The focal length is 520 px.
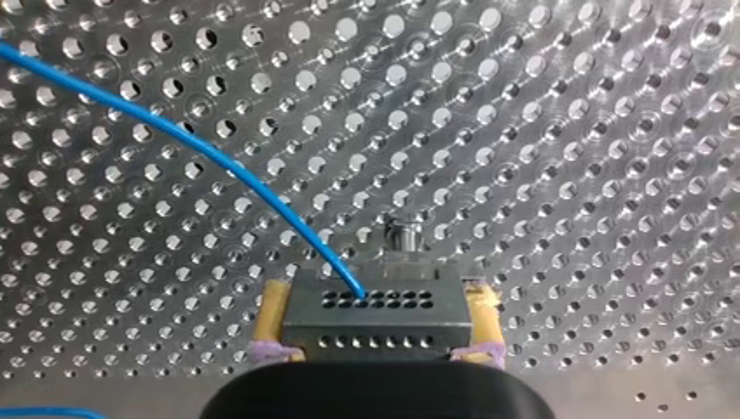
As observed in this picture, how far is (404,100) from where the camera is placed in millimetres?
235

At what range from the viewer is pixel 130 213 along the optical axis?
270 millimetres

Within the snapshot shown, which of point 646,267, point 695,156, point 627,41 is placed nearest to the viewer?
point 627,41

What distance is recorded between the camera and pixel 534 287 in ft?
0.921

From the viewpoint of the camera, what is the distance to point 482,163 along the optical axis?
24.8 centimetres

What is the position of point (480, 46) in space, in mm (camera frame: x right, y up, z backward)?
(46, 75, -223)

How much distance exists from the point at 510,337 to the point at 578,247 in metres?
0.066

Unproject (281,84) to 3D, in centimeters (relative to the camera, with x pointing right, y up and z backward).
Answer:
(-4.0, 6.2, -23.3)

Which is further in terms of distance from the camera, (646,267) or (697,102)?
(646,267)

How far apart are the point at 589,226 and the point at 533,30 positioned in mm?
101

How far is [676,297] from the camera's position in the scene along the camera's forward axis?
0.924 ft

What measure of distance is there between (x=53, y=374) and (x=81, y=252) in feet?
0.332

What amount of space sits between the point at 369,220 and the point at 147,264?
123 mm

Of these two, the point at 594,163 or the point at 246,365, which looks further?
the point at 246,365

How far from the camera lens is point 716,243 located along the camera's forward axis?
265 mm

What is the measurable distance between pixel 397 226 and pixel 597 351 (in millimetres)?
142

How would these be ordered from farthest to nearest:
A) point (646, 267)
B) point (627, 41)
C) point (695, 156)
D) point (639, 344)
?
1. point (639, 344)
2. point (646, 267)
3. point (695, 156)
4. point (627, 41)

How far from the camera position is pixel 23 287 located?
29.6 cm

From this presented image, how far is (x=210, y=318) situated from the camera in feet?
0.987

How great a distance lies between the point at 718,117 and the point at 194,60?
0.765 ft

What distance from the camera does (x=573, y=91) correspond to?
231 mm

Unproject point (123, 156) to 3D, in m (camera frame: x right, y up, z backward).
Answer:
(-0.120, 0.033, -0.254)

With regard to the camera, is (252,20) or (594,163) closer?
(252,20)
